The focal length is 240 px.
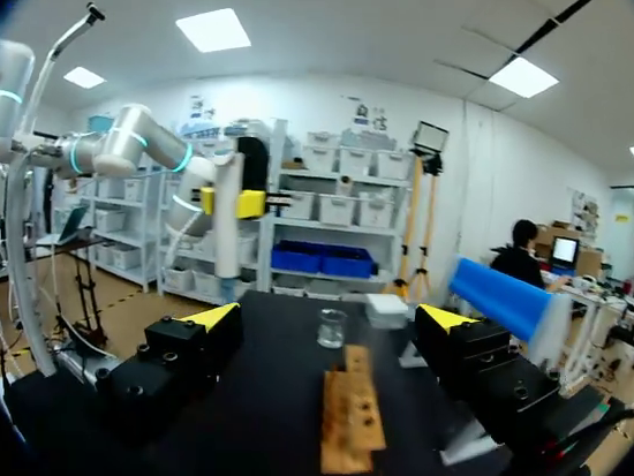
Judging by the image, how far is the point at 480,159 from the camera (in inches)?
91.26

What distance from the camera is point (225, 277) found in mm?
227

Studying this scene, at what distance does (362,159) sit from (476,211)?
1599 mm

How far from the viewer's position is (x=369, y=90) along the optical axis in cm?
230.3

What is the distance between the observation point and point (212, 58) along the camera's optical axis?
6.454ft

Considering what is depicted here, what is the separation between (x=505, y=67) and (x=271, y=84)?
8.272 feet

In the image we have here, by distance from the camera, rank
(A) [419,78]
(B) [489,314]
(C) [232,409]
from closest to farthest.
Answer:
(B) [489,314] → (C) [232,409] → (A) [419,78]

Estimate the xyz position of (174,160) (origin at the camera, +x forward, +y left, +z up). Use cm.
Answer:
(58.4, 41.0, 21.2)

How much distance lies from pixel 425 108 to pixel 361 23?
1.308 m

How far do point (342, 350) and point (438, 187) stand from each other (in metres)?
2.376

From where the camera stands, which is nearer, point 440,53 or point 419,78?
point 440,53

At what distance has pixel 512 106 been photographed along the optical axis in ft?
6.377

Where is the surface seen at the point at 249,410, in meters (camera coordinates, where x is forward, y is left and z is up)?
(0.321, 0.116, -0.291)

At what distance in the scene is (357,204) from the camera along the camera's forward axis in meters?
2.015

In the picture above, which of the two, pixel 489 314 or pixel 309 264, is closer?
pixel 489 314

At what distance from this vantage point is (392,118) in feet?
7.636

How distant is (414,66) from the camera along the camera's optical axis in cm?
186.5
